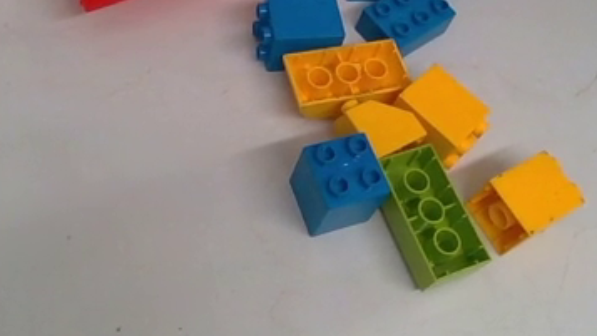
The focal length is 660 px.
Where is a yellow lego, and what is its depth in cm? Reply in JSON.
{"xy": [534, 193], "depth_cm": 31.4}
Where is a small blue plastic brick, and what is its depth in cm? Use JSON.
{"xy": [338, 176], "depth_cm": 29.1}
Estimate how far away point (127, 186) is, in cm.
31.7
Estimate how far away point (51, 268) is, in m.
0.292
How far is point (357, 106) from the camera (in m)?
0.324
